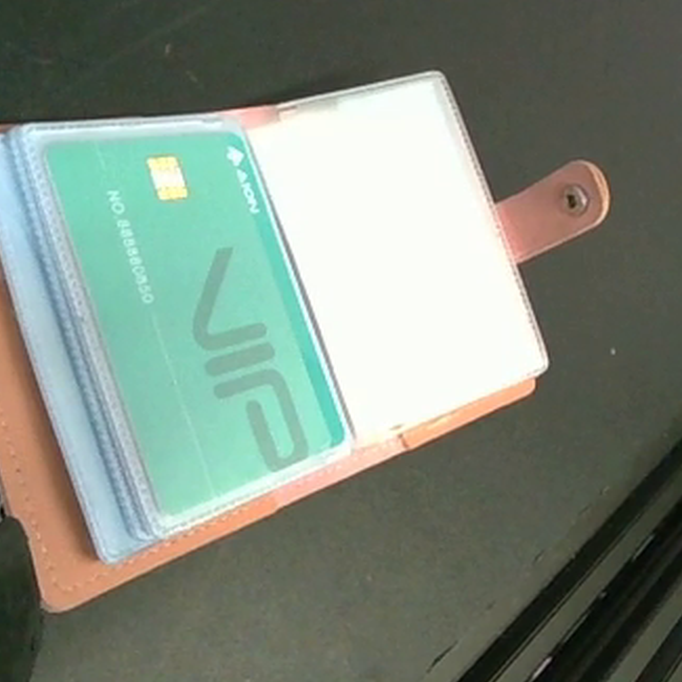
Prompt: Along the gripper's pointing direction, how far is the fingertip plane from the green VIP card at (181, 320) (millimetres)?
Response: 95 millimetres

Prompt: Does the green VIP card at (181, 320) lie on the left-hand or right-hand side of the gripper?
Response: left

